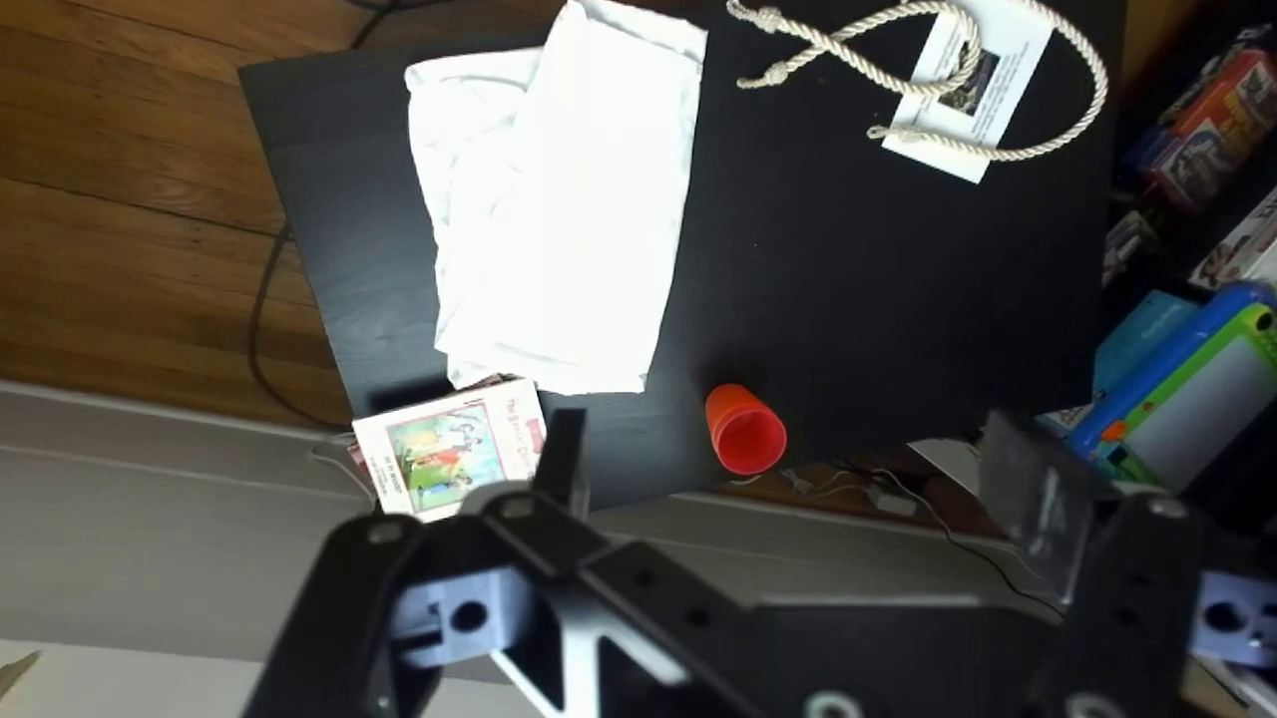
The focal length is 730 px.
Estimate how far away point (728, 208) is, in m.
0.791
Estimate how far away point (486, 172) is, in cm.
72.6
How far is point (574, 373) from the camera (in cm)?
81.1
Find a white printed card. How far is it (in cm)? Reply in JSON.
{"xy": [1016, 51], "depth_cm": 77.3}
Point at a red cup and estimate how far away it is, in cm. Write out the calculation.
Position in the image: (742, 429)
Edges: (706, 397), (774, 465)
Size in pixels = √((774 − 706)² + (465 − 397)²) = 96 px
Physical size ≈ 11.0 cm
Depth = focal length × physical size ÷ size in pixels = 730 × 11.0 ÷ 96 = 83.6 cm
